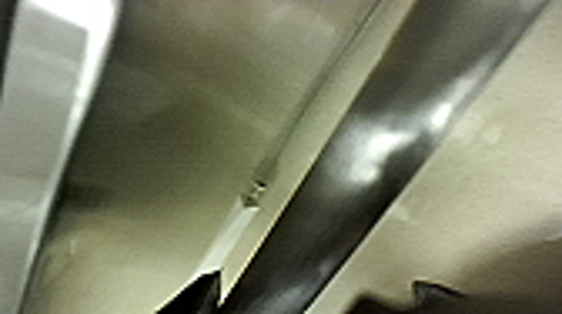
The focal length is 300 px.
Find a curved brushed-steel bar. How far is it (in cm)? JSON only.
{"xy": [456, 35], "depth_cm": 8.8}
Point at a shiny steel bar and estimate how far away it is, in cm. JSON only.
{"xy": [61, 31], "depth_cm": 10.7}
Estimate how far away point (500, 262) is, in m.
0.615
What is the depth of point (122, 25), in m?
0.118
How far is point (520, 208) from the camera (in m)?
0.601
